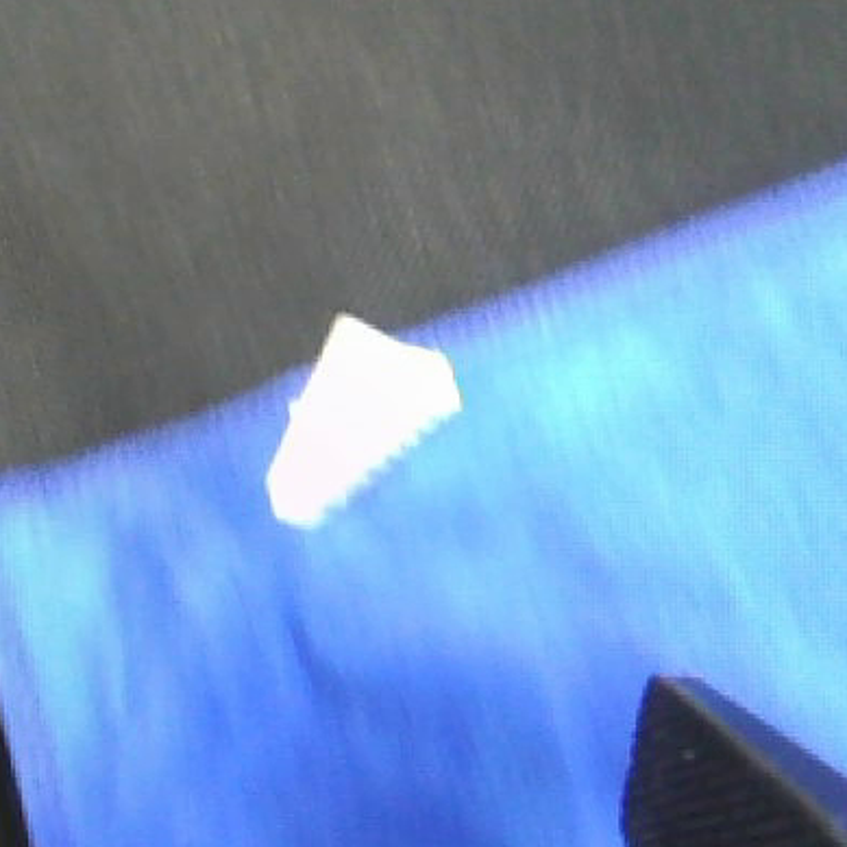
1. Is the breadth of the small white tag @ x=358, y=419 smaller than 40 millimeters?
yes
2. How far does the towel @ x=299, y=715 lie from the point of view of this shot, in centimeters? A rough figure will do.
16 centimeters
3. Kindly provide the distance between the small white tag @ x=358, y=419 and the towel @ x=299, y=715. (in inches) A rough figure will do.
2 inches
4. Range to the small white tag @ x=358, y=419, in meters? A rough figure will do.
0.18 meters
